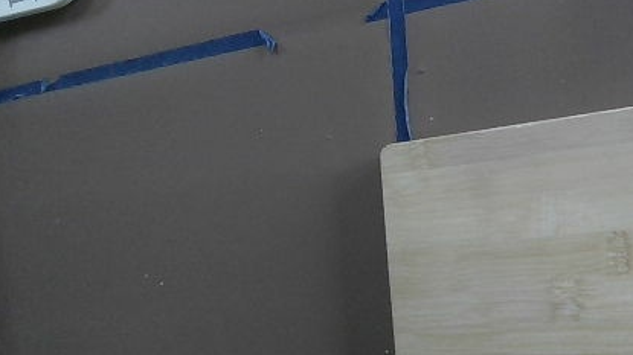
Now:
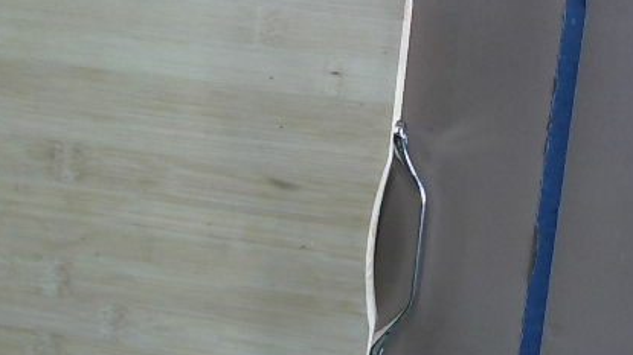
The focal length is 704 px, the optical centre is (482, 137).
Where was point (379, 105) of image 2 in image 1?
out of view
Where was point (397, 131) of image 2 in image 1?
out of view
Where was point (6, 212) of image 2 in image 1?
out of view
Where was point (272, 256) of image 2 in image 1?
out of view
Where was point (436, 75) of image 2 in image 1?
out of view
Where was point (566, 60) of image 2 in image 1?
out of view
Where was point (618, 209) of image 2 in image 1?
out of view
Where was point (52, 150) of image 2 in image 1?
out of view
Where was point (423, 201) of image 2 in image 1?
out of view
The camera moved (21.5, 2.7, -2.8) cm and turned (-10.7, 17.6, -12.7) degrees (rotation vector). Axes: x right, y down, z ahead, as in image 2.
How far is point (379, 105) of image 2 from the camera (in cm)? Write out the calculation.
Match in image 1: out of view, so can't triangulate
Estimated depth: about 33.0 cm
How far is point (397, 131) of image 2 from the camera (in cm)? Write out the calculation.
Match in image 1: out of view, so can't triangulate
Estimated depth: about 33.4 cm
